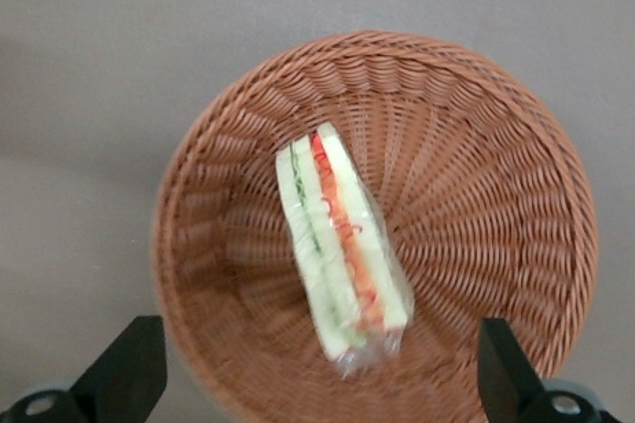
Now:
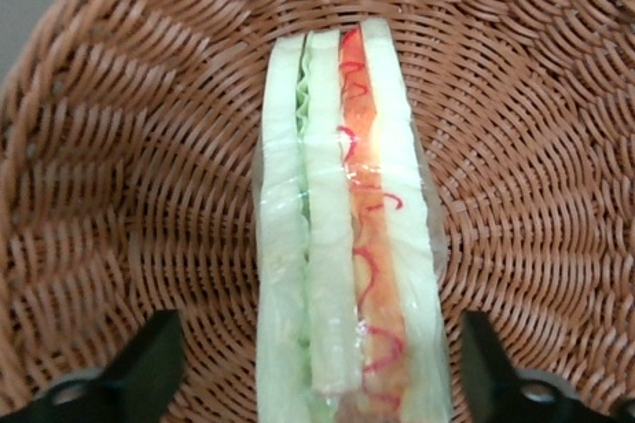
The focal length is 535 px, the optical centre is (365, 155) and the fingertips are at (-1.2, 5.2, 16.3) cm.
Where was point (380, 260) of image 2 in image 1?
[356, 261]
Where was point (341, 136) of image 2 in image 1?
[324, 203]
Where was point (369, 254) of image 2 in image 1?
[351, 260]
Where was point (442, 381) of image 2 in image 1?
[401, 305]
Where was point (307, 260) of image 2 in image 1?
[323, 272]
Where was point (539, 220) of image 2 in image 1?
[477, 225]
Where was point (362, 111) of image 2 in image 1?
[330, 186]
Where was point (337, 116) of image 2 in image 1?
[319, 192]
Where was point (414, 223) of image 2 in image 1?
[369, 237]
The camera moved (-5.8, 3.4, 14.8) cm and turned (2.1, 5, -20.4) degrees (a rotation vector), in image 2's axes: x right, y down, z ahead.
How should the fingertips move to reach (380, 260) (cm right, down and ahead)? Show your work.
Match in image 1: (356, 261)
Lens distortion: small
Corrected for the turn = (356, 261) rotated by (-2.1, -5, 20.4) degrees = (269, 264)
Shift in x = 269 - 380 = -111 px
Pixels from centre = 269 - 365 = -96 px
Depth = (focal length * move right - pixels from centre * move ahead) / shift = (535 * (-5.8) - (-96) * 14.8) / (-111) = (-3103 - (-1420.8)) / (-111) = -1682.2 / (-111) = 15.2 cm
Right of the camera = (x - centre x) * depth / focal length = (380 - 365) * 15.2 / 535 = 0.4 cm
Down from the camera = (y - centre y) * depth / focal length = (260 - 155) * 15.2 / 535 = 3.0 cm
Offset = (right, down, depth) - fingertips = (0.4, 3.0, 15.2) - (-1.2, 5.2, 16.3) = (1.6, -2.2, -1.1) cm
Between the fingers? no
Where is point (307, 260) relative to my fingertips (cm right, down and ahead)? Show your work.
Match in image 1: (323, 272)
Lens distortion: small
Corrected for the turn = (323, 272) rotated by (-2.1, -5, 20.4) degrees = (233, 263)
Shift in x = 233 - 307 = -74 px
Pixels from centre = 233 - 365 = -132 px
Depth = (focal length * move right - pixels from centre * move ahead) / shift = (535 * (-5.8) - (-132) * 14.8) / (-74) = (-3103 - (-1953.6)) / (-74) = -1149.4 / (-74) = 15.5 cm
Right of the camera = (x - centre x) * depth / focal length = (307 - 365) * 15.5 / 535 = -1.7 cm
Down from the camera = (y - centre y) * depth / focal length = (260 - 155) * 15.5 / 535 = 3.0 cm
Offset = (right, down, depth) - fingertips = (-1.7, 3.0, 15.5) - (-1.2, 5.2, 16.3) = (-0.5, -2.2, -0.8) cm
Between the fingers? no
